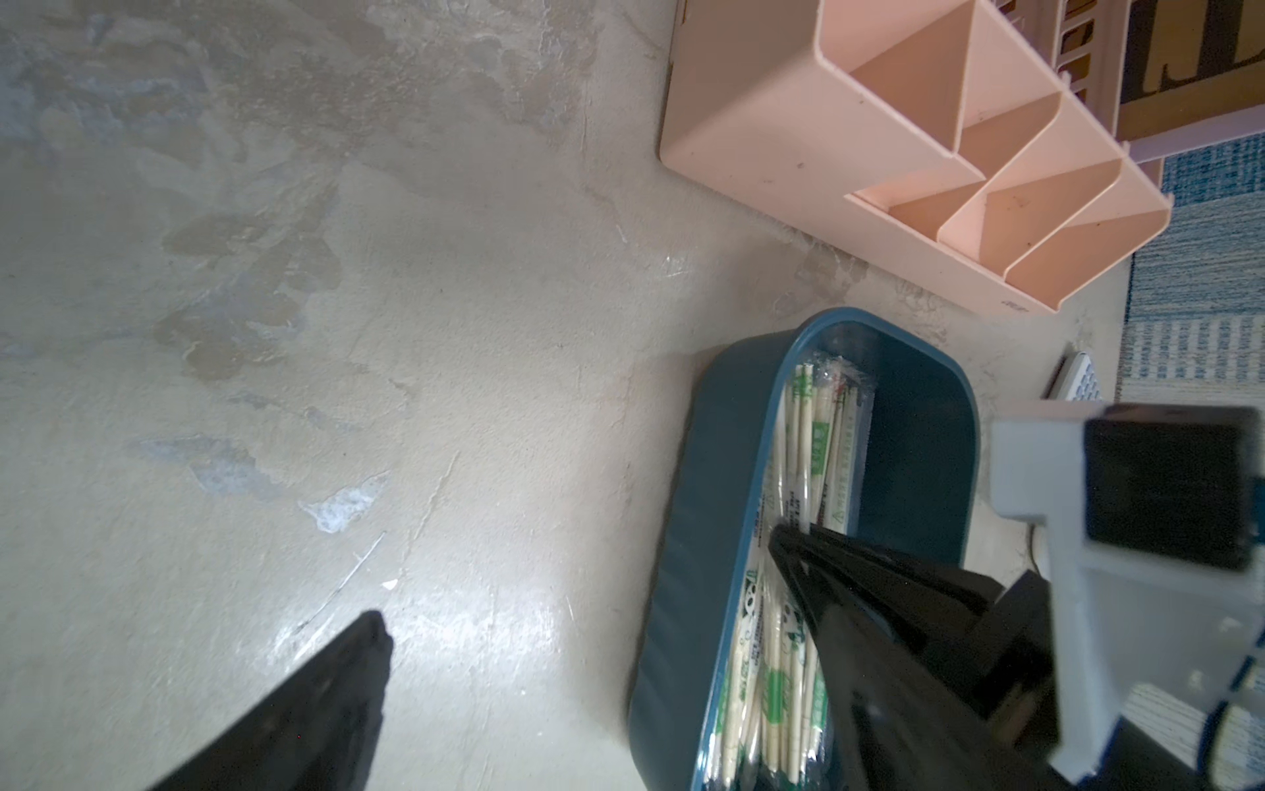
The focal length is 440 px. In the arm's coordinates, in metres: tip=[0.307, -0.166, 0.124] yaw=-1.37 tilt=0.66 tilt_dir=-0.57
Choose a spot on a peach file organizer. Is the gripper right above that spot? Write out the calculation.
Peach file organizer: pixel (885, 122)
Spot straight below the gripper: (494, 507)
Gap right in the picture: about 0.114 m
Gap up in the picture: about 0.136 m
Picture right, in the arm's axes = (cos(yaw), sin(yaw)) = (cos(-1.37), sin(-1.37)) = (0.199, -0.980)
Picture up, in the arm's axes = (-sin(yaw), cos(yaw)) = (0.980, 0.199)
Move = gap right * picture right + gap up * picture up = 0.114 * (0.199, -0.980) + 0.136 * (0.980, 0.199) = (0.156, -0.085) m
New position = tip + move = (0.307, -0.166) + (0.156, -0.085) = (0.463, -0.251) m
Length of the move = sqrt(0.156^2 + (-0.085)^2) = 0.178 m
Lined up (within 0.02 m)? 0.178 >= 0.02, so no
